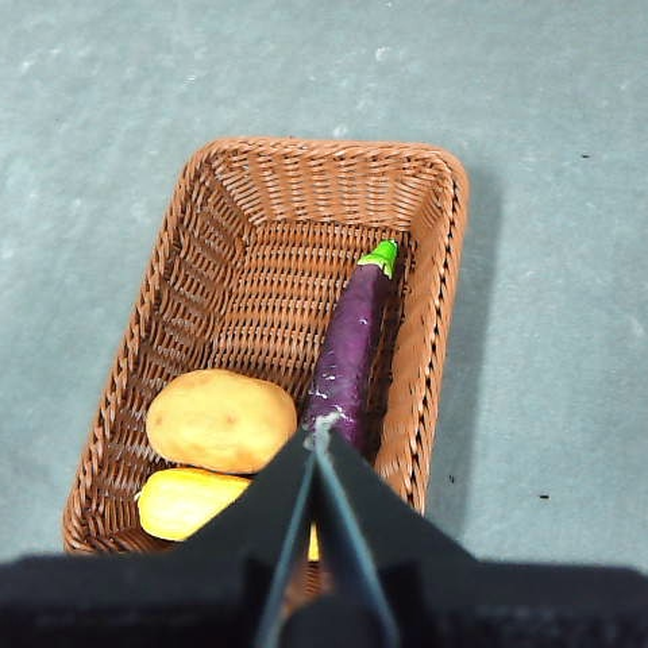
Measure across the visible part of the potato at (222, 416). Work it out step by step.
Real size ~ 5.4 cm
Edge pixels: (211, 468), (232, 372)
Apparent size = sqrt((232 - 211)**2 + (468 - 372)**2) = 98 px
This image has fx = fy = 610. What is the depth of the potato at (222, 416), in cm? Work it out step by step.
Distance = focal length * real size / apparent size = 610 * 5.4 / 98 = 33.6 cm
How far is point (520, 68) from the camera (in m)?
0.47
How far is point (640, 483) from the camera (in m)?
0.35
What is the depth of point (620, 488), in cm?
34.9
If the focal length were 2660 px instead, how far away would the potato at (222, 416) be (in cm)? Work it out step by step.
Distance = focal length * real size / apparent size = 2660 * 5.4 / 98 = 146.6 cm
